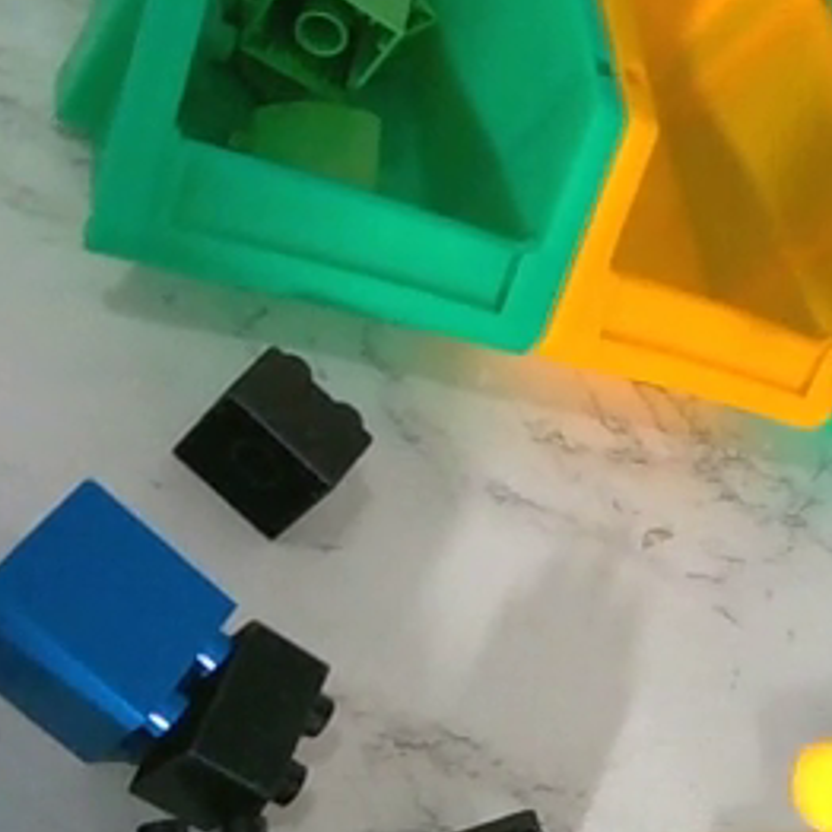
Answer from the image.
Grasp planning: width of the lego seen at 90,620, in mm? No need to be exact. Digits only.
41
